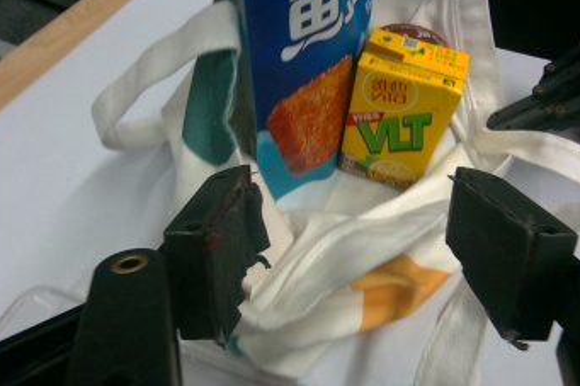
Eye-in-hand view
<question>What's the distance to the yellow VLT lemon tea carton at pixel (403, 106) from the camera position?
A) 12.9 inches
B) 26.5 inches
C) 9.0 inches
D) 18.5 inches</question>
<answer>C</answer>
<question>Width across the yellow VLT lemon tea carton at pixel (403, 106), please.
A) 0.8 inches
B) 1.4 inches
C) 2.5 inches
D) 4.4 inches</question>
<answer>C</answer>
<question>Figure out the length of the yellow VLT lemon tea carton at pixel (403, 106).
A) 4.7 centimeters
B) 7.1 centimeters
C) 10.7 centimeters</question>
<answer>C</answer>
